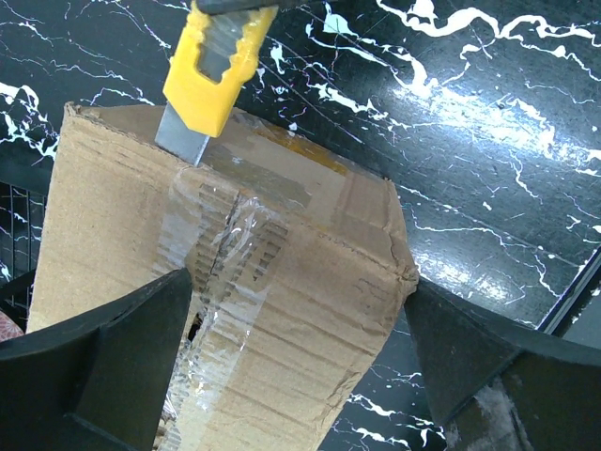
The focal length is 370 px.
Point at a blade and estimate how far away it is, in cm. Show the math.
Pixel: (184, 143)
Edge pixels: (161, 122), (203, 152)
Size in the image = √((203 − 161)² + (152 − 122)²) = 52 px
Physical size ≈ 1.8 cm
Depth = focal length × physical size / size in the image = 370 × 1.8 / 52 = 12.8 cm
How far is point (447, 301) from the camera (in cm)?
11.1
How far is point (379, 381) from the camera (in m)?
0.354
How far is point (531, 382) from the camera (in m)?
0.072
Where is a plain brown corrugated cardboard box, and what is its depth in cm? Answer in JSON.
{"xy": [288, 239], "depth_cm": 13.1}
